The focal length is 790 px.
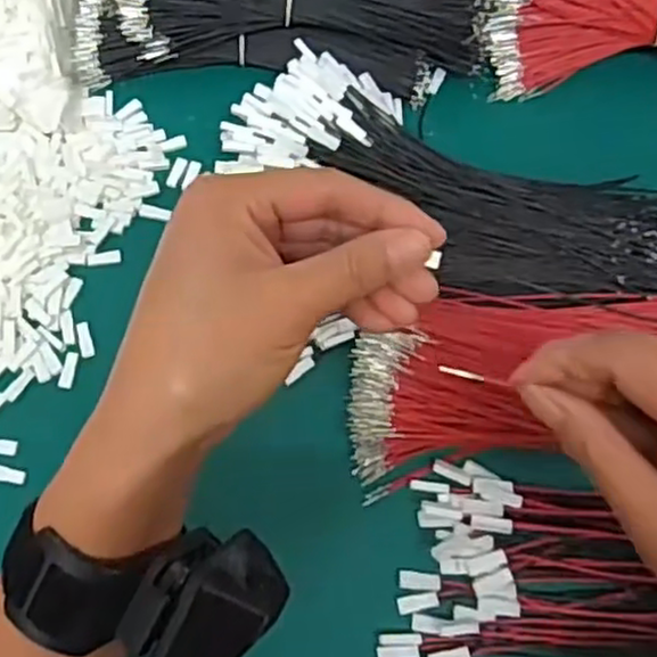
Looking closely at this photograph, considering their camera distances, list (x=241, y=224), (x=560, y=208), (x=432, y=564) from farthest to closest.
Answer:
1. (x=560, y=208)
2. (x=432, y=564)
3. (x=241, y=224)

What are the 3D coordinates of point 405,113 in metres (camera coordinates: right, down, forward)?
(0.050, -0.140, 0.501)

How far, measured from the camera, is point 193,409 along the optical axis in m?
0.256

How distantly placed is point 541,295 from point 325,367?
0.420ft

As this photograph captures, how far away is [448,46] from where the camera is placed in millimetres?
474

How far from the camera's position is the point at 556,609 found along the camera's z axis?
1.386 feet

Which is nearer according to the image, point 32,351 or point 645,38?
point 32,351

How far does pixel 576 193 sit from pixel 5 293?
1.128 feet

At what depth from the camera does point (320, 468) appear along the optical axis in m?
0.438

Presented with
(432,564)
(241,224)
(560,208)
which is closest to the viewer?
(241,224)

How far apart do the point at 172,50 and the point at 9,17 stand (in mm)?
102

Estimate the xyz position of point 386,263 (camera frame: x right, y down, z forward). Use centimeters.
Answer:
(2.0, -2.4, 27.7)

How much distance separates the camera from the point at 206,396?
0.257 m

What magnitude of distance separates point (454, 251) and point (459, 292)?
0.024 meters

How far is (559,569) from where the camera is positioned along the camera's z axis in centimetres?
42.7

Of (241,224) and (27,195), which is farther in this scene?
(27,195)

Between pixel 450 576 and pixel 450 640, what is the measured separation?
27 mm

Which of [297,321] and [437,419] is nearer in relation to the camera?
[297,321]

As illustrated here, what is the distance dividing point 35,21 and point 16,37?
1.6cm

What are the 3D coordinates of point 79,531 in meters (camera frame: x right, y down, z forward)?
(-0.081, 0.064, 0.265)

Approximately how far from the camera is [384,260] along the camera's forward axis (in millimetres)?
276

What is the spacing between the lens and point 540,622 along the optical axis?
1.384ft

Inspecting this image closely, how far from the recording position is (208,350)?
25.5cm
